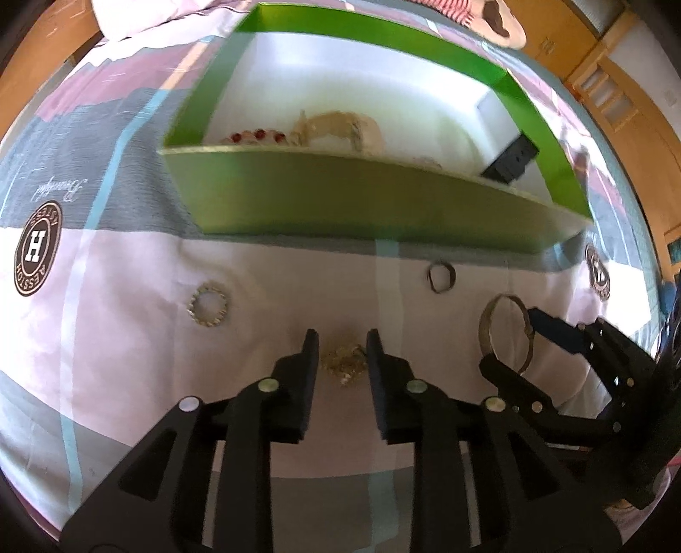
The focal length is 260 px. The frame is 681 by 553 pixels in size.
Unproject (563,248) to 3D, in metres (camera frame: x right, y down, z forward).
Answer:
(0.247, -0.024, 0.211)

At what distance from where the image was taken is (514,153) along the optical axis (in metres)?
0.14

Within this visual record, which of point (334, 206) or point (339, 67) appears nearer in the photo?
point (334, 206)

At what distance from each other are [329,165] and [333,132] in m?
0.10

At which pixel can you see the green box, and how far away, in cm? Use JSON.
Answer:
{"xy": [340, 200], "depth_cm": 11.3}

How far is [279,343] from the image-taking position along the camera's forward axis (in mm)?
129

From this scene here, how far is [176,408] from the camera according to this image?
0.06 meters

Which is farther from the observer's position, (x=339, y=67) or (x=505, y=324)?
(x=339, y=67)

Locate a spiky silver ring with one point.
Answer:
[207, 309]

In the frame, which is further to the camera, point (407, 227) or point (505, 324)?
point (505, 324)

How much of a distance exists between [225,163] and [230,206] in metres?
0.03

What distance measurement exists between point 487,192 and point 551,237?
0.11 meters

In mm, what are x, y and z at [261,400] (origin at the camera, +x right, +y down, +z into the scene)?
(-24, 39, 69)

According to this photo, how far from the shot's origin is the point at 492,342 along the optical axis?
0.515 feet

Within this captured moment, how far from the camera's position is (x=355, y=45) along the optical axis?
183mm

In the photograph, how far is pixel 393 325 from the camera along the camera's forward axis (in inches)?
5.72

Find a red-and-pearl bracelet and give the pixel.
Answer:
(255, 137)

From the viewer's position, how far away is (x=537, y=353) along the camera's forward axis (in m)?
0.16

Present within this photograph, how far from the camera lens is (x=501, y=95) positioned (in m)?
0.21

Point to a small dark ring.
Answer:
[441,276]
